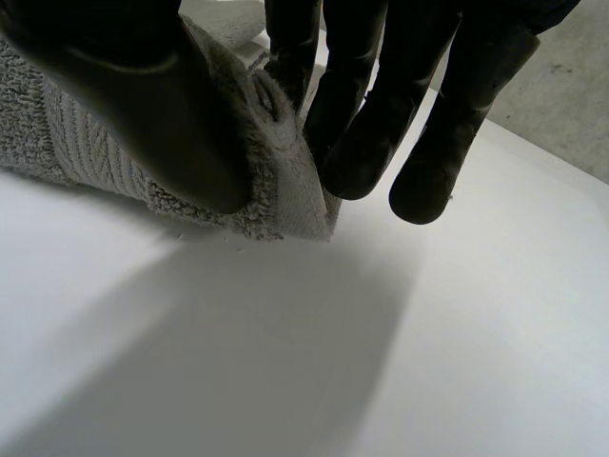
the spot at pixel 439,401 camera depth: 0.18 m
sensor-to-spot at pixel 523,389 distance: 0.20 m
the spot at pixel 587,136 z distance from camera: 0.57 m
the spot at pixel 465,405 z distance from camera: 0.18 m
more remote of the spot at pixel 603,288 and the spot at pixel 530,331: The spot at pixel 603,288
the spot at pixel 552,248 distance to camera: 0.31 m
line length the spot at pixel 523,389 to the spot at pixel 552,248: 0.15 m
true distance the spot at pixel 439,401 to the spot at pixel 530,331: 0.09 m
